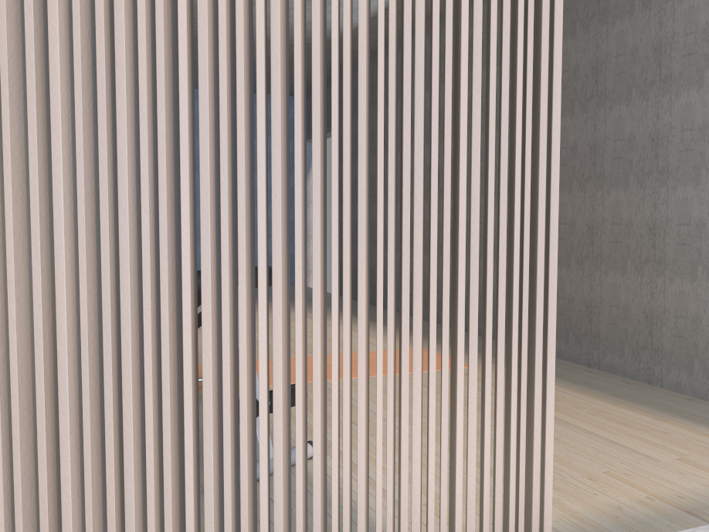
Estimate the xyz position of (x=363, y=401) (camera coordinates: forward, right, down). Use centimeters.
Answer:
(119, 2, 24)

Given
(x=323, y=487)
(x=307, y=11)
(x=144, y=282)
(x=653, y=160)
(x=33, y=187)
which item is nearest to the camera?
(x=33, y=187)

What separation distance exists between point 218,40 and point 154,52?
4.1 inches

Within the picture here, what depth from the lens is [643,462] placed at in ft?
8.58

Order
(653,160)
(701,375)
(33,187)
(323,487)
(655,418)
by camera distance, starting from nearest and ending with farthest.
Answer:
(33,187)
(323,487)
(655,418)
(701,375)
(653,160)

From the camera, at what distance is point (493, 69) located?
124 cm

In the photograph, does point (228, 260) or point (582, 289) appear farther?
point (582, 289)

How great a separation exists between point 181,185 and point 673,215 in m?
3.31

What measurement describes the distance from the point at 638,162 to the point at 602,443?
5.96 feet

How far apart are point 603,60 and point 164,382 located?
3867mm

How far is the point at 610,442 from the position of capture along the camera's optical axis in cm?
286

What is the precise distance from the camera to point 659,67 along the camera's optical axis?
376cm

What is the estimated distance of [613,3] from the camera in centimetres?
407

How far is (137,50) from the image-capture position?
1048 millimetres

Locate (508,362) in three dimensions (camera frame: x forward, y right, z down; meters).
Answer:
(1.33, 0.30, 0.19)

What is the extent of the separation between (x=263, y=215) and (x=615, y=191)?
3.46 m

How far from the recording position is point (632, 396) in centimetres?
362

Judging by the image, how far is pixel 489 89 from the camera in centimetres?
125

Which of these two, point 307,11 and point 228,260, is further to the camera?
point 307,11

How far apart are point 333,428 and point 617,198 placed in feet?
11.1

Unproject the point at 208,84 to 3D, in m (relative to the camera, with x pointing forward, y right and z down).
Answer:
(1.06, -0.22, -0.28)

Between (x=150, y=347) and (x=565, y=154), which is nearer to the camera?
(x=150, y=347)

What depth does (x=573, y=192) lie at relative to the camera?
14.6ft
